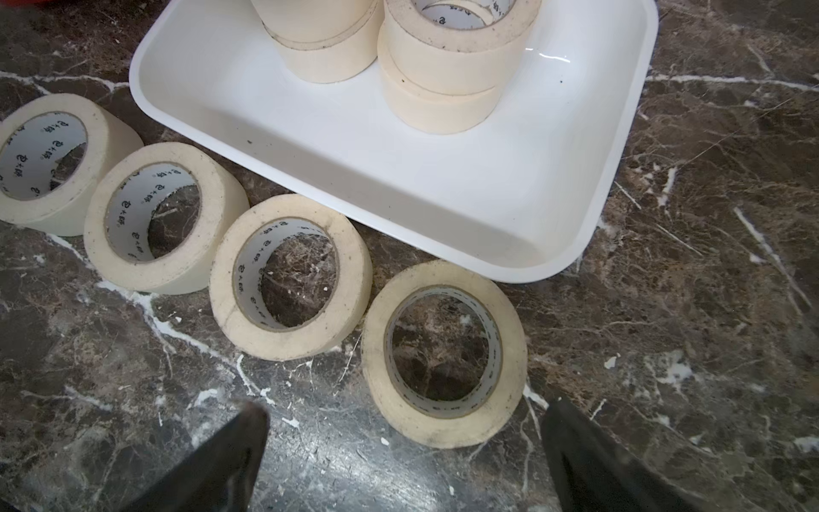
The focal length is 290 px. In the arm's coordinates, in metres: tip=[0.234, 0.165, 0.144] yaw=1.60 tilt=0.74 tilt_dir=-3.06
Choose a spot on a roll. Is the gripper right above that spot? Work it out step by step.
Roll: pixel (169, 166)
Going straight down, the gripper lands at: (417, 373)
Error right in the picture ≈ -0.209 m
Error up in the picture ≈ 0.154 m
Picture right, in the arm's axes = (cos(yaw), sin(yaw)) = (cos(1.60), sin(1.60)) = (-0.029, 1.000)
Picture up, in the arm's axes = (-sin(yaw), cos(yaw)) = (-1.000, -0.029)
Move = error right × picture right + error up × picture up = -0.209 × (-0.029, 1.000) + 0.154 × (-1.000, -0.029) = (-0.148, -0.213) m
Target = tip + move = (0.234, 0.165) + (-0.148, -0.213) = (0.086, -0.048) m
Length of the move = √((-0.148)² + (-0.213)²) = 0.259 m
Lined up (within 0.02 m)? 0.259 ≥ 0.02, so no
